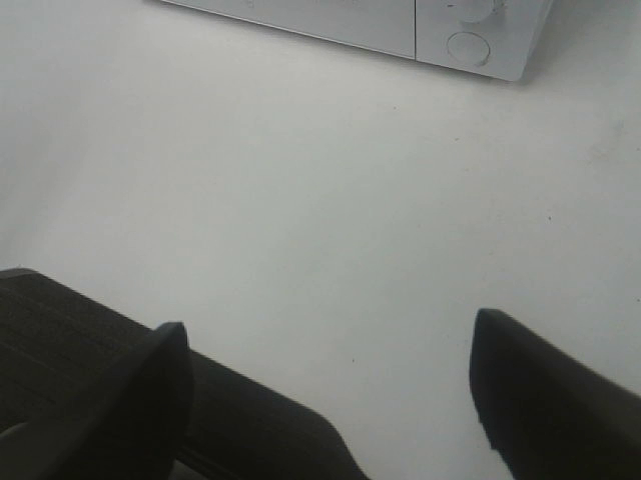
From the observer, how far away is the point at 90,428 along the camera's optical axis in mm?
79

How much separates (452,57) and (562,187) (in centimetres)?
14.7

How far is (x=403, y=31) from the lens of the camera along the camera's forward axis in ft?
1.470

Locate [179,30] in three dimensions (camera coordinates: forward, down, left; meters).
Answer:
(0.556, -0.212, 0.155)

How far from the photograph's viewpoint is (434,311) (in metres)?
0.382

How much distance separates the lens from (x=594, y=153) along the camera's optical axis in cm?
41.9

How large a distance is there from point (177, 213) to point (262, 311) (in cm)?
12.5

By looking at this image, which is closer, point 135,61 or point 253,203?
point 253,203

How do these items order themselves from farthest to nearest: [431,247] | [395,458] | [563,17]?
[563,17] → [431,247] → [395,458]

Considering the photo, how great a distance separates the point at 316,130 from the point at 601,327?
0.921 feet

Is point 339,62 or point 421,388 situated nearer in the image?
point 421,388

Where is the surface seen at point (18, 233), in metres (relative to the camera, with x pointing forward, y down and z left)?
(0.475, 0.010, 0.284)

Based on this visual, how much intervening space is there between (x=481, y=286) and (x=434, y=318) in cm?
4.4

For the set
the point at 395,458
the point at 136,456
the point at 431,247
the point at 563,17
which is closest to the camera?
the point at 136,456

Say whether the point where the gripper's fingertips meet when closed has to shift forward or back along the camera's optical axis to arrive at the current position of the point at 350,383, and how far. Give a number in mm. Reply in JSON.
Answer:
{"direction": "forward", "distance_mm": 253}

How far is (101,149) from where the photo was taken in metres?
0.502

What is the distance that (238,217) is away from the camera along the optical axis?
1.453 ft

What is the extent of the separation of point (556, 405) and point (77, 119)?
545 millimetres

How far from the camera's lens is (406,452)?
0.347 meters

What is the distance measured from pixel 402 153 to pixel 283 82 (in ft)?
0.470

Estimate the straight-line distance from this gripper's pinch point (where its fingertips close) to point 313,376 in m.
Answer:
0.275

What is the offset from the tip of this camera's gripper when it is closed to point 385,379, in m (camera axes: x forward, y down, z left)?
(0.249, 0.084, -0.047)

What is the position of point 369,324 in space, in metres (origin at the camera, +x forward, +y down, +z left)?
(0.387, 0.079, -0.037)

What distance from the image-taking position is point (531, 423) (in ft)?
0.301

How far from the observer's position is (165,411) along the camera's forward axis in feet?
0.379

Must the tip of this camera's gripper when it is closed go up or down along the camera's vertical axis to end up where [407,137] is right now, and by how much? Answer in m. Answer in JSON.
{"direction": "up", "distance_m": 0.108}

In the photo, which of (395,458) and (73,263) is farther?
(73,263)
